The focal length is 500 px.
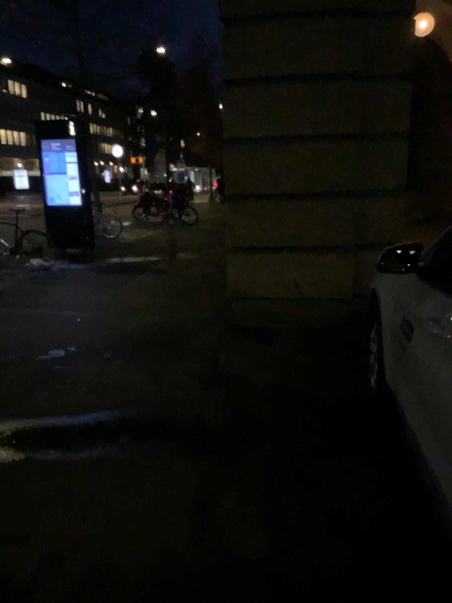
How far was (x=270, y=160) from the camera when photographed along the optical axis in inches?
185

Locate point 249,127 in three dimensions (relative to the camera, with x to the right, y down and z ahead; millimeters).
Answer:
(225, -1537, 4629)

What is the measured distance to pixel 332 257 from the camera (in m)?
4.86

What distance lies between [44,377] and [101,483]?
151cm

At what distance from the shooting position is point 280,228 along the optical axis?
4855mm

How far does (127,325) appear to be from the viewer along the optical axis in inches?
196

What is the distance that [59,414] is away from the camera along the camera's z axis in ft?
10.4

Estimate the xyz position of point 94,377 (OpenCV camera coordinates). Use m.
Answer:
(-0.97, 0.61, 3.76)

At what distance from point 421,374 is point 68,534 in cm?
158

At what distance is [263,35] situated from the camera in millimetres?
4434

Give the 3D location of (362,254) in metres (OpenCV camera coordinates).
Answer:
(1.32, -0.39, 4.84)

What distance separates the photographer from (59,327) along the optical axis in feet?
16.0

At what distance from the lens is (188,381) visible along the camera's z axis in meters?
3.72

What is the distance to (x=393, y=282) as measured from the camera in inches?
98.3
